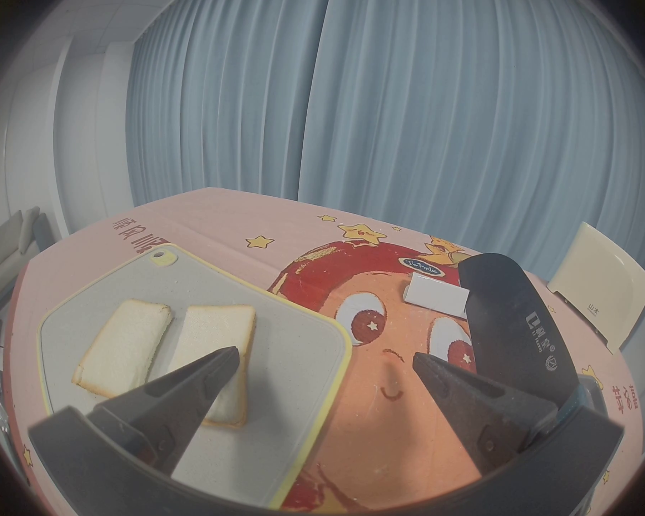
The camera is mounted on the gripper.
Is it more than 0.7 metres from the camera to the surface at <168, 187>?
A) No B) Yes
B
What depth does the camera see the surface at <252, 184> at?
A) 4.18 metres B) 1.09 metres C) 1.70 metres D) 2.66 metres
B
When you look at this photo, can you tell me which of the two, the surface at <456, 231> or the surface at <177, 159>, is positioned farther away from the camera that took it?
A) the surface at <177, 159> B) the surface at <456, 231>
A
Depth comparison between the surface at <410, 201> and the surface at <367, 409>: which is farther?
A) the surface at <410, 201> B) the surface at <367, 409>
A
